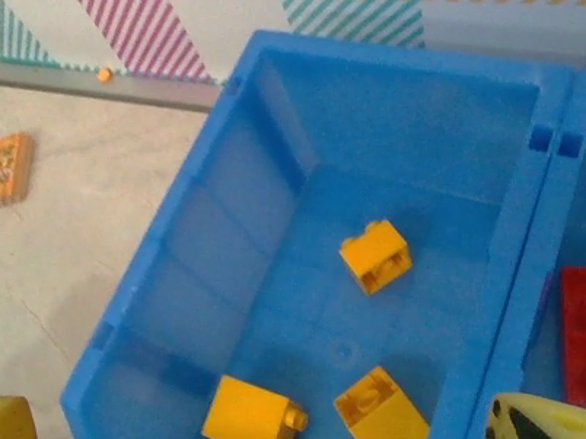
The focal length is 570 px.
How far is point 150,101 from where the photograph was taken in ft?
1.531

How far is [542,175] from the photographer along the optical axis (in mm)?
223

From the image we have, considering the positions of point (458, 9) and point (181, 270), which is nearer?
point (181, 270)

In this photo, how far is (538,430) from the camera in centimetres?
8.0

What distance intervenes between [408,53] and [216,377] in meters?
0.204

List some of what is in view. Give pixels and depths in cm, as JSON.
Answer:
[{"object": "tan block", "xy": [9, 168], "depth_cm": 44.3}, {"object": "blue bin", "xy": [228, 193], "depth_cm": 29.7}]

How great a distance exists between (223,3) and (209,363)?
0.232 metres

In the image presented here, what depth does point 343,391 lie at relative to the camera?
313 millimetres

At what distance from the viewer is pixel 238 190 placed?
305mm

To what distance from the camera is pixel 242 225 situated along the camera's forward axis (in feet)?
1.040

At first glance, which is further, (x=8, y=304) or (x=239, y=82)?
(x=8, y=304)

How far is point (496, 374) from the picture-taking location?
0.197 metres

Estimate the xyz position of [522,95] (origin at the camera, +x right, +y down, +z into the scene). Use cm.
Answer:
(9.7, -5.2, 24.8)

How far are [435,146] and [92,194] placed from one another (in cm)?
25.8

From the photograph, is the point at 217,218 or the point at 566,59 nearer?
the point at 217,218

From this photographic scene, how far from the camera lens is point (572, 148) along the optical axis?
0.752ft

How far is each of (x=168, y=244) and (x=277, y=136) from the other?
0.329 feet

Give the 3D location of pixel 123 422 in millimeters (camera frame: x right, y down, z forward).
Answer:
(-79, 95, 263)
